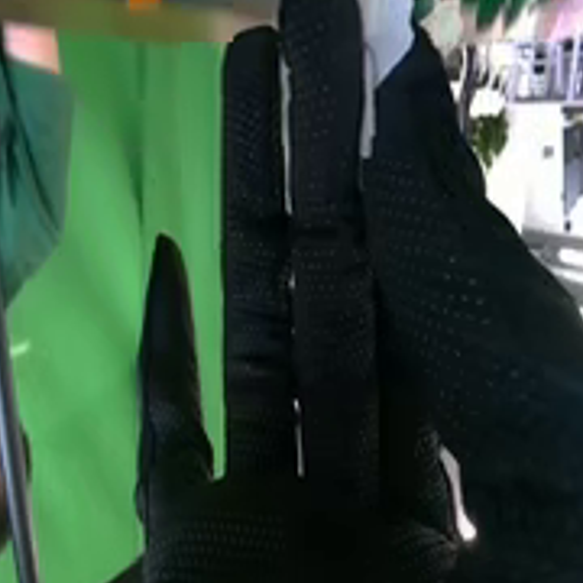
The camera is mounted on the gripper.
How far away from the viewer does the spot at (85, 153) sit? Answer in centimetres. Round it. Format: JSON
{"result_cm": 117}
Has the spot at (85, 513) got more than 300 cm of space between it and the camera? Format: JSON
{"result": false}
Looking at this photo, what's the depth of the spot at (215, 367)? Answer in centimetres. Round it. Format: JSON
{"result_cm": 156}
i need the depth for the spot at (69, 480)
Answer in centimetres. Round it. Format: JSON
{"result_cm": 121}
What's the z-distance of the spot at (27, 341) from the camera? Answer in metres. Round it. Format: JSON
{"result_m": 1.10}
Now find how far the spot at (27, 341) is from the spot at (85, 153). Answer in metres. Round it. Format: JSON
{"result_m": 0.37}
